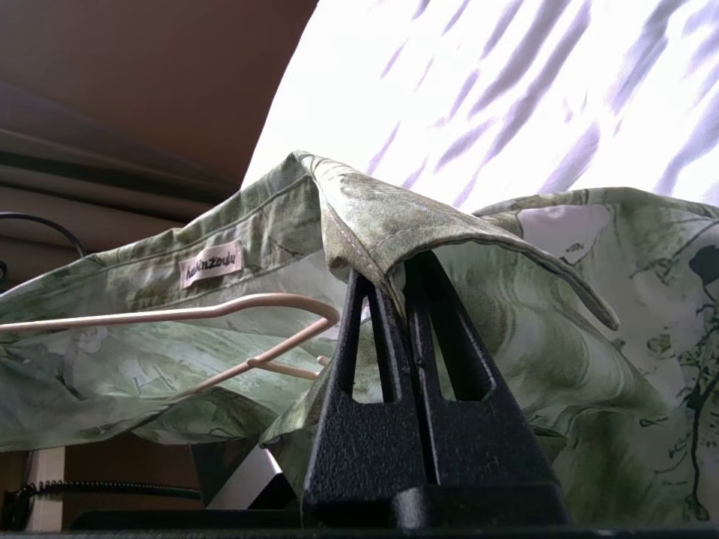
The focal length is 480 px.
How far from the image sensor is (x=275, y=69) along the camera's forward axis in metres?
1.333

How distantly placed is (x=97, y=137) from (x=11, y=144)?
21.2 cm

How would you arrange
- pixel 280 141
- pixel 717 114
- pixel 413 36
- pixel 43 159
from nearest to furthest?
pixel 717 114, pixel 413 36, pixel 280 141, pixel 43 159

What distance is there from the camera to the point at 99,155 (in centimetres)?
123.0

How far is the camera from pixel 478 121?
1.197 feet

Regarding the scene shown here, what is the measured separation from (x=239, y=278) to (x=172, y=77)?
3.928 feet

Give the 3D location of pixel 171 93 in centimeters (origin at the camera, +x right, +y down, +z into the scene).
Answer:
(-49.9, -46.4, 126.3)

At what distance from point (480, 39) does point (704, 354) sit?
288mm

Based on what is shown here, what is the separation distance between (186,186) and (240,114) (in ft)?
0.831

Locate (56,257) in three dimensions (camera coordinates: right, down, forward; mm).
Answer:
(-743, -30, 1166)

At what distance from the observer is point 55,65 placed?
113.6cm

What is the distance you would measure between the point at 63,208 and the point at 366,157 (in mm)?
1003

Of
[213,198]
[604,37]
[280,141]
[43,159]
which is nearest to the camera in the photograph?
[604,37]

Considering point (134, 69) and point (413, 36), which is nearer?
point (413, 36)

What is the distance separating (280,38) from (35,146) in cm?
66.2

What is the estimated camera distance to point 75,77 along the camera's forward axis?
3.816ft

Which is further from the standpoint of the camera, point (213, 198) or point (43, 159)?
point (213, 198)

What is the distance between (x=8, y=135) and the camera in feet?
3.455

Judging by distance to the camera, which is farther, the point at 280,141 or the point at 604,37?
the point at 280,141

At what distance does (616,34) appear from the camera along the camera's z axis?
0.291 m

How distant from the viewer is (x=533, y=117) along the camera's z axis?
0.330m

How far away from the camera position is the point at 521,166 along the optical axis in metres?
0.328

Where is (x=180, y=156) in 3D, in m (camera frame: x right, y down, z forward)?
(-0.505, -0.318, 1.350)
